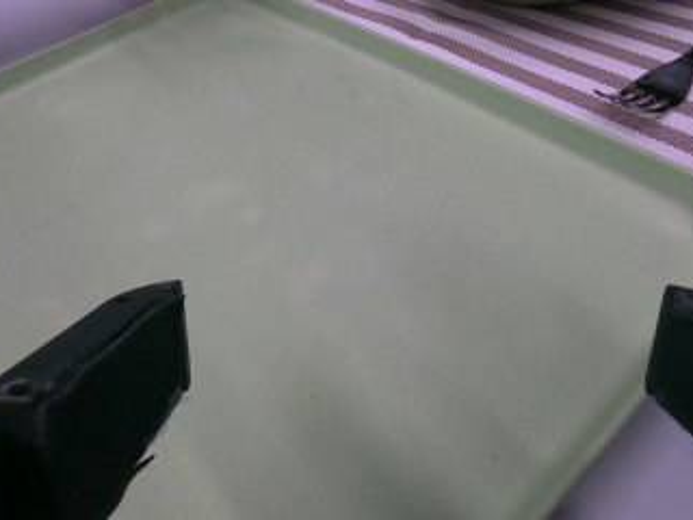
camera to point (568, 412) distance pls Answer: 5.2 inches
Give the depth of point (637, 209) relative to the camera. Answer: 6.7 inches
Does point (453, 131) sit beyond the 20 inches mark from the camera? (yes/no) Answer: no
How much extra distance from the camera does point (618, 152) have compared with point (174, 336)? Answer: 3.8 inches
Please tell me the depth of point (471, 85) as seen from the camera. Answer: 8.8 inches
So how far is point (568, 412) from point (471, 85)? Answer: 6.2 inches
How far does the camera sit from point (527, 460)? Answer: 5.0 inches
